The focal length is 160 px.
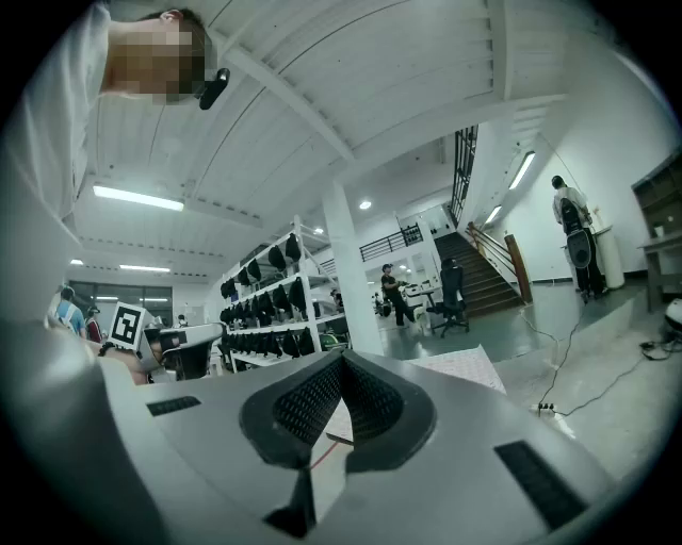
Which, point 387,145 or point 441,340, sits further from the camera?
point 441,340

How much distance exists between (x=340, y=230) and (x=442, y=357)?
1583 mm

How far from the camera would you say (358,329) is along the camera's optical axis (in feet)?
5.263

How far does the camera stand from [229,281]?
2.190 meters

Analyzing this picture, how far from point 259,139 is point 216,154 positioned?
0.584 m

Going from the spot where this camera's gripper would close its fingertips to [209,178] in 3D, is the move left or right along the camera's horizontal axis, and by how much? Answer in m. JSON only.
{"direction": "left", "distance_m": 1.844}

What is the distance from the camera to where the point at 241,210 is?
100.01 inches

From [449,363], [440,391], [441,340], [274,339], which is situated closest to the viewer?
[440,391]

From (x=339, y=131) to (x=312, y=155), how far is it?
0.495 m

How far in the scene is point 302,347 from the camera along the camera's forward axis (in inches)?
48.53

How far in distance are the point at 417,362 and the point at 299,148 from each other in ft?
8.203

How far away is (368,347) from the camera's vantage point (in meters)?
1.554

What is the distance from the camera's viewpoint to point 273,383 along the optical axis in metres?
0.060

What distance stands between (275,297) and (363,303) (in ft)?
2.932

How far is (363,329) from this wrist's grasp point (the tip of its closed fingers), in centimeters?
160.3

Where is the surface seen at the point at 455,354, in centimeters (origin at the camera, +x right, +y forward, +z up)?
(68.2, 77.9, -49.3)

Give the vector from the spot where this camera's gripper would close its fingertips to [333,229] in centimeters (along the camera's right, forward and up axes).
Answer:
(-9.1, 179.6, 57.6)

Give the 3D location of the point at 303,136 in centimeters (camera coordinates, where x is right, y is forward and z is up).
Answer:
(-45.4, 156.5, 163.1)

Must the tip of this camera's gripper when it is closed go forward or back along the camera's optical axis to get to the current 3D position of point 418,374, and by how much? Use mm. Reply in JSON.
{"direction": "back", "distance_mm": 41}

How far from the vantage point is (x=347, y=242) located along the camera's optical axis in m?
1.812

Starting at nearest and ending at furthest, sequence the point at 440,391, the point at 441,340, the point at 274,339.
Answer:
the point at 440,391
the point at 274,339
the point at 441,340

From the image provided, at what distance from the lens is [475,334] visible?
6.188 feet

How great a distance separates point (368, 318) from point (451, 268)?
1.635 meters

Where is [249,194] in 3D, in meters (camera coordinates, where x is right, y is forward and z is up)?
(-1.474, 2.251, 1.269)

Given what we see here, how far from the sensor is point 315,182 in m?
2.219

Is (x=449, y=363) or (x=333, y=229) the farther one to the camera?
(x=333, y=229)
